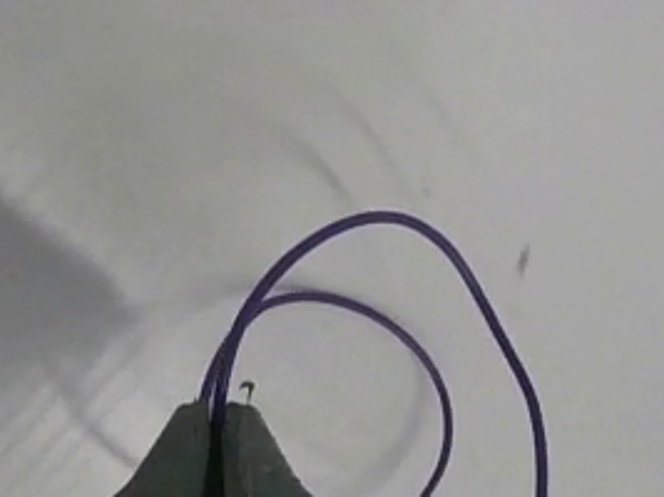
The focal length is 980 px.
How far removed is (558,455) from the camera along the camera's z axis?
0.240m

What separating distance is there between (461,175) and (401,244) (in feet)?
0.064

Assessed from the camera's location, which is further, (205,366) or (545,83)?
(545,83)

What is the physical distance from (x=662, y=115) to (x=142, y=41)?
0.130m

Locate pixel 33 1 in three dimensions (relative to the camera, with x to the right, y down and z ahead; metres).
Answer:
(-0.047, -0.039, 0.149)

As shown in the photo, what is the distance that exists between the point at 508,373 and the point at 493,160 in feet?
0.165

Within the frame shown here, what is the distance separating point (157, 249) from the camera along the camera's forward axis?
0.169 metres

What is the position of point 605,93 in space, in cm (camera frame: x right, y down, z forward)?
(5.9, -3.4, 22.2)

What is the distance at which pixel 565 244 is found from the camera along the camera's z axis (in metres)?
0.225

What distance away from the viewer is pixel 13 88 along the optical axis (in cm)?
14.9

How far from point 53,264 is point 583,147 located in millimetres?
122

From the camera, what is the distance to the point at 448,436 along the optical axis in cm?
21.8

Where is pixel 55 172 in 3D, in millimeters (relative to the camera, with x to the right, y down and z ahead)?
(-46, -12, 156)

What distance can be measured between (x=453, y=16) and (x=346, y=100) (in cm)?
2.9

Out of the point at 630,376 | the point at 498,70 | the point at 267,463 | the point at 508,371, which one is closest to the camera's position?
the point at 267,463

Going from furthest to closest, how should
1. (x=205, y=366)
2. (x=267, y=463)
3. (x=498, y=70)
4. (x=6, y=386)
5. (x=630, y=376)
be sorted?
1. (x=630, y=376)
2. (x=498, y=70)
3. (x=205, y=366)
4. (x=6, y=386)
5. (x=267, y=463)

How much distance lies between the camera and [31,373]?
0.160m

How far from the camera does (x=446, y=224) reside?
0.205 metres

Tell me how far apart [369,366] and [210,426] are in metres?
0.076

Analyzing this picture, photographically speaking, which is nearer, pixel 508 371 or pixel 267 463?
pixel 267 463

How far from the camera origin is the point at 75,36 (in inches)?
6.04

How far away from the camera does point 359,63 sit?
7.27 inches

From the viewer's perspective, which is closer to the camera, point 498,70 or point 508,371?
point 498,70
